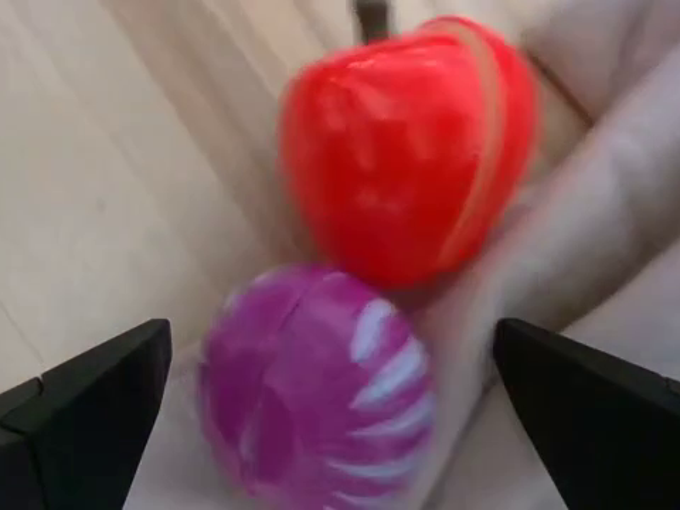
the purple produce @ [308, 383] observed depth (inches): 3.4
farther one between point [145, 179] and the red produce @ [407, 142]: point [145, 179]
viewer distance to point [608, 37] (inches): 5.4
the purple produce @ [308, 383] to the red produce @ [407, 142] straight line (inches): 2.0
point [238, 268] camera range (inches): 5.2
